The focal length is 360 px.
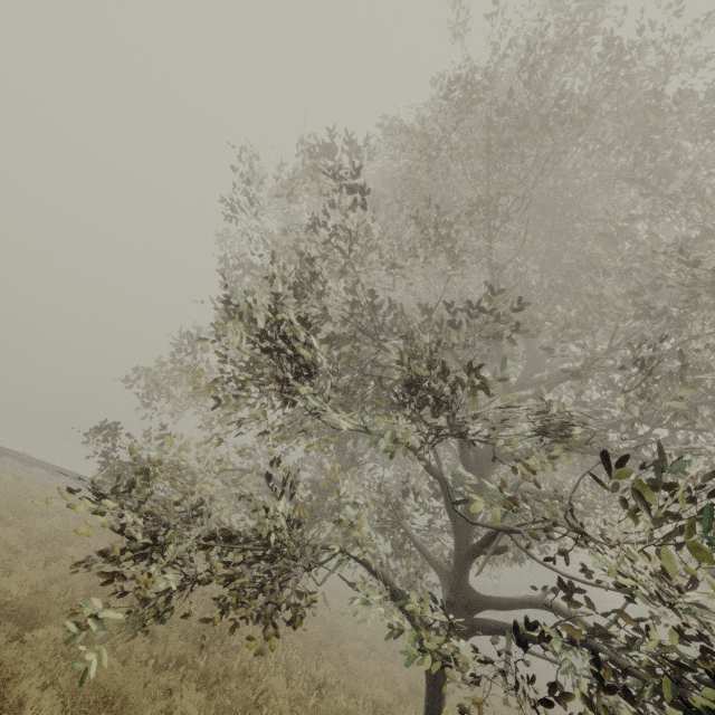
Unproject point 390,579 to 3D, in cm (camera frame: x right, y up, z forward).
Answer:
(56, -377, 607)

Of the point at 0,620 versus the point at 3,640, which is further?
the point at 0,620

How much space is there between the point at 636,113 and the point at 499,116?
102 inches

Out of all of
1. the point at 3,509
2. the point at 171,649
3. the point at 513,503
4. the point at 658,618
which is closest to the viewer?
the point at 513,503

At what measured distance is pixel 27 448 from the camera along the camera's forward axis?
111 ft

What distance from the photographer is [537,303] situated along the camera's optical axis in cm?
860

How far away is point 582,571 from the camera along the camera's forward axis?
13.0ft

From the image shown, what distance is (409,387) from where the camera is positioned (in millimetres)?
4488

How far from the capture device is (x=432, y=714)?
18.3 feet

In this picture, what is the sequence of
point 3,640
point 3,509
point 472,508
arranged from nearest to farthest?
point 472,508, point 3,640, point 3,509

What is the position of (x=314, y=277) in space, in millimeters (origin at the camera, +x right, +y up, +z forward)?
(-591, 1097, 4910)

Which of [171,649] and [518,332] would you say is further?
[171,649]

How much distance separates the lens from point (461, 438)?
177 inches

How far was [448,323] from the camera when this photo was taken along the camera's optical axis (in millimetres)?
5789

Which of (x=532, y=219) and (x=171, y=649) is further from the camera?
(x=532, y=219)

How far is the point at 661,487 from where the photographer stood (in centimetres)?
217

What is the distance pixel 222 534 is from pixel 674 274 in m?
7.35

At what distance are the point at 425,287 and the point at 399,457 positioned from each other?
6.82 m

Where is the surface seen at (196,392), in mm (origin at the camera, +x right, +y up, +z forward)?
(-5574, -1215, 12344)
